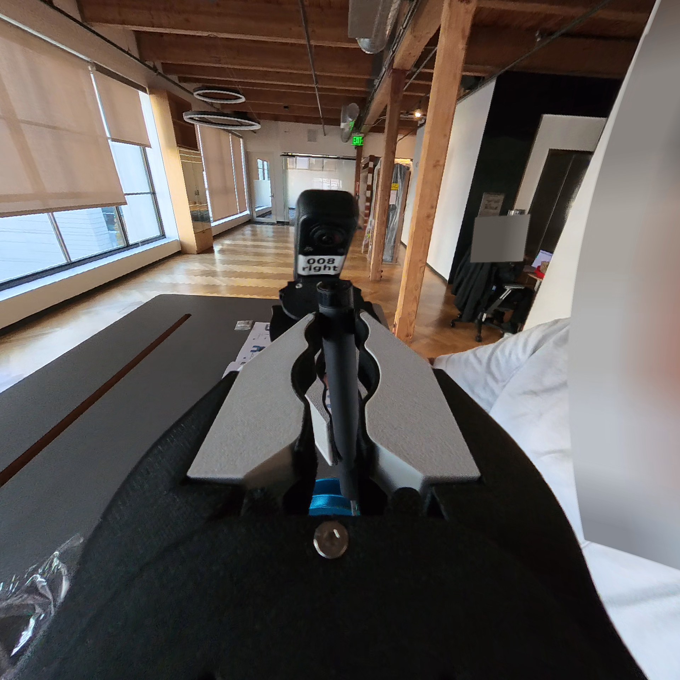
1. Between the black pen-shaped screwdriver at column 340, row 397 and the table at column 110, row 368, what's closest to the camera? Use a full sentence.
Measured from the camera, the closer of the black pen-shaped screwdriver at column 340, row 397 and the table at column 110, row 368 is the black pen-shaped screwdriver.
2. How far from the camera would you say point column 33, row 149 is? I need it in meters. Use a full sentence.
The range from the camera to point column 33, row 149 is 3.19 meters.
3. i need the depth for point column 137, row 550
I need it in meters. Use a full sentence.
The camera is separated from point column 137, row 550 by 0.05 meters.
